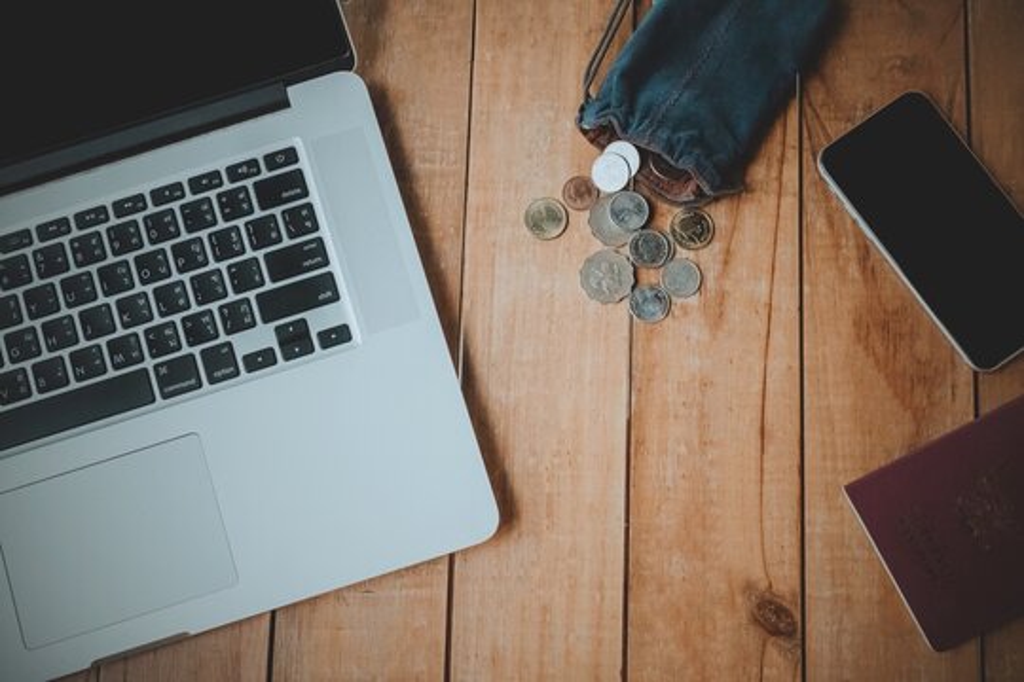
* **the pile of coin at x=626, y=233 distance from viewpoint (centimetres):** 71.1
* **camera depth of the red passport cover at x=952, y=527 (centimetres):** 68.1
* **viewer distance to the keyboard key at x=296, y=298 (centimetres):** 65.8
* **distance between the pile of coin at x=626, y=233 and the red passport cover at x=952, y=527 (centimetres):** 21.9
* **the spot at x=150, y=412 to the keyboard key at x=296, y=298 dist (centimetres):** 8.9
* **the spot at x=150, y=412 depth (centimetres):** 65.9
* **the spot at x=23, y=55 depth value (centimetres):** 65.4
